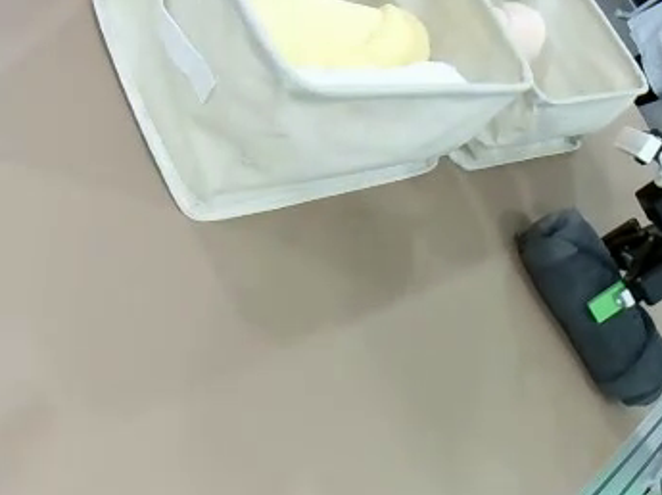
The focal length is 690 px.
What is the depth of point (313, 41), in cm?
48.8
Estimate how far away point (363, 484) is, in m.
0.457
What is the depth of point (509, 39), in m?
0.558
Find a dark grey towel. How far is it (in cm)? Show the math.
Pixel: (568, 261)
Edge pixels: (540, 219), (653, 399)
Apparent size = sqrt((653 - 540)^2 + (399 - 219)^2) = 213 px
Actual size ≈ 21.3 cm
Depth = focal length * actual size / apparent size = 690 * 21.3 / 213 = 69.0 cm
